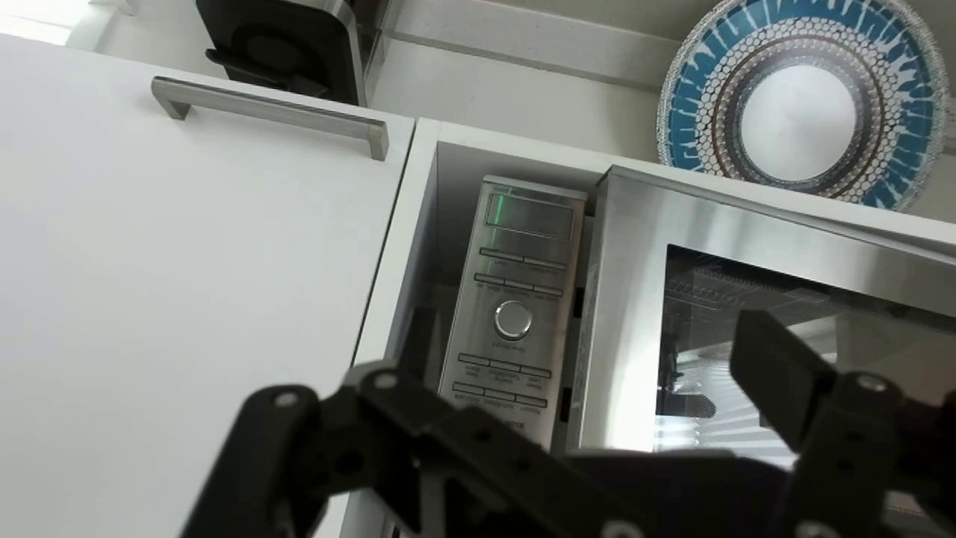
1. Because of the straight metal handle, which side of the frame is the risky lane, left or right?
Left.
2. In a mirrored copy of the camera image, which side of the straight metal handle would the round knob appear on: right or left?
Left.
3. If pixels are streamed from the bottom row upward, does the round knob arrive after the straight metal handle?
No.
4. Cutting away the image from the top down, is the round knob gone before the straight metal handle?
No.
